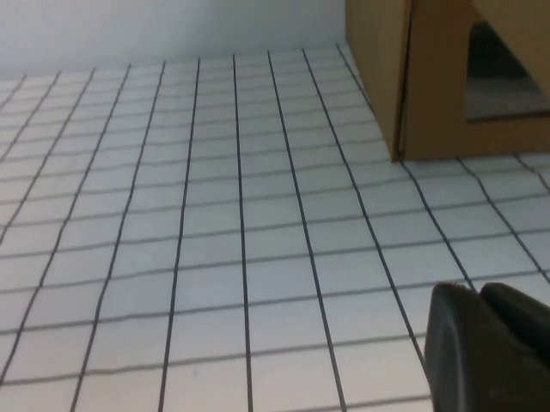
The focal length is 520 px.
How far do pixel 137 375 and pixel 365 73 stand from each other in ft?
1.324

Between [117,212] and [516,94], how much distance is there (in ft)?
1.100

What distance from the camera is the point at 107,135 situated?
539 millimetres

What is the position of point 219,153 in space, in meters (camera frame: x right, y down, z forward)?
(-0.047, -0.057, 0.491)

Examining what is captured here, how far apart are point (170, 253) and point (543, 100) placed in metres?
0.320

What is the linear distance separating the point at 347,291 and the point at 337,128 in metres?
0.224

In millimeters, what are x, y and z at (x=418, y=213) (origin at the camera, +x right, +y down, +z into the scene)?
(113, 0, 394)

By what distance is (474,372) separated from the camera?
0.259 ft

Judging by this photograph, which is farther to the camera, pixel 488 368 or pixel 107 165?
pixel 107 165

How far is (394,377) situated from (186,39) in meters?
0.553

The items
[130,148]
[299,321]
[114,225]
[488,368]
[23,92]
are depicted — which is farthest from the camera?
[23,92]

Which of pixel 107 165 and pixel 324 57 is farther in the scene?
pixel 324 57

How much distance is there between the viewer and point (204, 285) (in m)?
0.348

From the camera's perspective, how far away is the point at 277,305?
32.9 centimetres

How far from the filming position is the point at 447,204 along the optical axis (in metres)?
0.401

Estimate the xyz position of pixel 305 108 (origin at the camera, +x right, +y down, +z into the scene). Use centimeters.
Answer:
(3.8, -11.1, 55.4)

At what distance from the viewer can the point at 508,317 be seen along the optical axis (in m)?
0.097

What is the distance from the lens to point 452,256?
35.4 cm

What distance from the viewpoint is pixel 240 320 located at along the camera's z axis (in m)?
0.322

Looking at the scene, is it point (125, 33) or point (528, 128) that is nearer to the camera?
point (528, 128)

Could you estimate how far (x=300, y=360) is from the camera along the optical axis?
0.966 feet

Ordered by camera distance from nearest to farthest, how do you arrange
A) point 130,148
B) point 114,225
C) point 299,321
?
1. point 299,321
2. point 114,225
3. point 130,148

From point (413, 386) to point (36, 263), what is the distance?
27.2 centimetres
